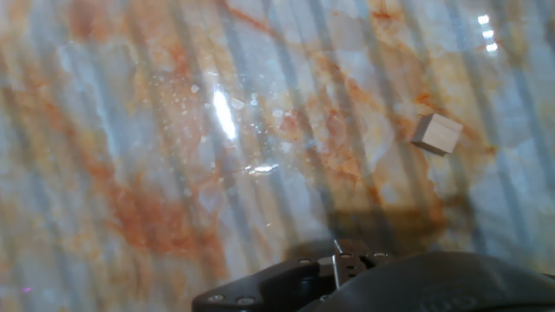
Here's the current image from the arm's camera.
At what distance from the camera does the block at [438, 130] appear, in inches? Just the number. 15
